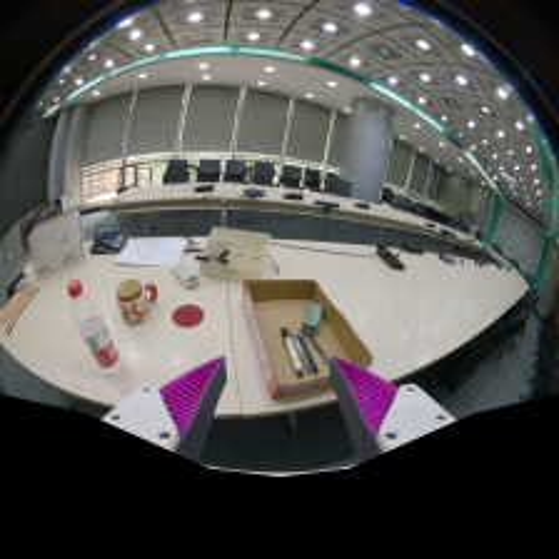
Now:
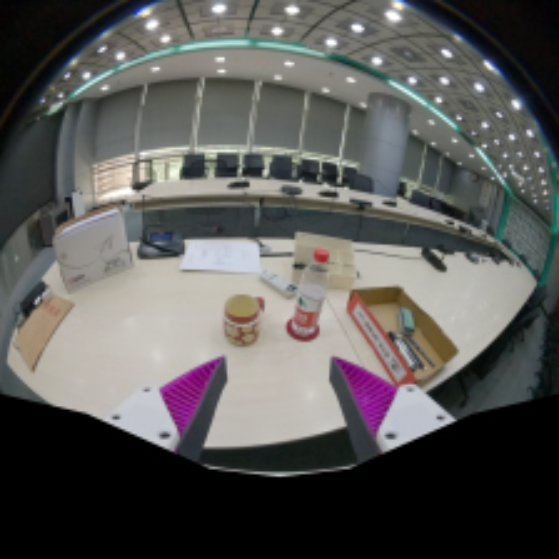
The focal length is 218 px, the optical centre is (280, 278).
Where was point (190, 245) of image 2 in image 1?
[130, 243]
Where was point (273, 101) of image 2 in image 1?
[258, 106]
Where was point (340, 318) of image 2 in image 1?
[232, 310]
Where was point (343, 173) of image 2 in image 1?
[325, 178]
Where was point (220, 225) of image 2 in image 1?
[192, 228]
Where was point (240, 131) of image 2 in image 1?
[224, 137]
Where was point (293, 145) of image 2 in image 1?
[276, 151]
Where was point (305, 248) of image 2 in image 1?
[220, 242]
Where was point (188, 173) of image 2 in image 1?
[168, 178]
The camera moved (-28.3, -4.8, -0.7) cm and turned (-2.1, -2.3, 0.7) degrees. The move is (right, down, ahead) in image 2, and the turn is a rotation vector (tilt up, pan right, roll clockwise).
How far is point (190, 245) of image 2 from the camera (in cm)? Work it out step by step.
Match in image 1: (130, 243)
Lens distortion: too large to triangulate
Depth ≈ 84.6 cm
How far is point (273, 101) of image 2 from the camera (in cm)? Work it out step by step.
Match in image 1: (258, 106)
Lens distortion: too large to triangulate
Depth ≈ 397.8 cm
